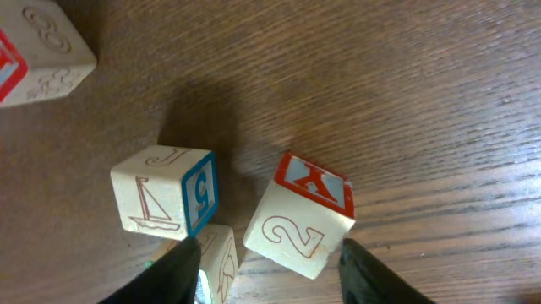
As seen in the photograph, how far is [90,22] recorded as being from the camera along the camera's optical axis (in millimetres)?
118

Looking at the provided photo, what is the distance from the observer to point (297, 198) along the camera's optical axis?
0.090 meters

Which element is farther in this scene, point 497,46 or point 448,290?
point 448,290

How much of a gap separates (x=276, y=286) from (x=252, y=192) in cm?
5.7

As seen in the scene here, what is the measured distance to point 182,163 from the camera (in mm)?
109

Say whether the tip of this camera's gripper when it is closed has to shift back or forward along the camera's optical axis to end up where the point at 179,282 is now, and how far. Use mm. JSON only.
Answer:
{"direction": "back", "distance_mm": 19}

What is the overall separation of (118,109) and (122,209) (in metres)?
0.050

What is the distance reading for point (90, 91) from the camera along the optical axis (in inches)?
5.13

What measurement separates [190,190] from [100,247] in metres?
0.108

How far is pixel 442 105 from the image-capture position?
9.7cm

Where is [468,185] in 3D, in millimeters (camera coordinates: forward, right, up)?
(104, 77, -13)

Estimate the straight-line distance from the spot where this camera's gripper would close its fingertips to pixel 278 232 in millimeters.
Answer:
8

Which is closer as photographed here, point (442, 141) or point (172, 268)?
point (172, 268)

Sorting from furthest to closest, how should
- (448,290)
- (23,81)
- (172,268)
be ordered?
(448,290), (23,81), (172,268)

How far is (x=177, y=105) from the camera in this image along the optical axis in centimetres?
12.2

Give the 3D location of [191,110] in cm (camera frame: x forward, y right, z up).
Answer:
(12.1, -3.4, 1.8)

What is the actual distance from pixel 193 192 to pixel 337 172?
59 mm

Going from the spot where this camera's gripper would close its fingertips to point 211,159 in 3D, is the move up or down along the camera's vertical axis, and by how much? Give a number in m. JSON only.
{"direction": "up", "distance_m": 0.031}

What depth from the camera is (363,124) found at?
10.6 cm

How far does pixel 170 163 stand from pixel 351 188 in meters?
0.073

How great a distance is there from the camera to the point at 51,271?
190mm

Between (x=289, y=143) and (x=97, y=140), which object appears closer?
(x=289, y=143)

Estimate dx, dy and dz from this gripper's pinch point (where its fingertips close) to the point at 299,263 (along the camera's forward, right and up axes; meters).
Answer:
(0.003, 0.011, -0.006)

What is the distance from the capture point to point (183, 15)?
0.107m

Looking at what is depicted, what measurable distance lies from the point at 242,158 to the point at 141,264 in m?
0.102

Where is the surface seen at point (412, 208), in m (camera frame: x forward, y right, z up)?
(0.113, 0.060, -0.024)

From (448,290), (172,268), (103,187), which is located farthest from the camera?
(103,187)
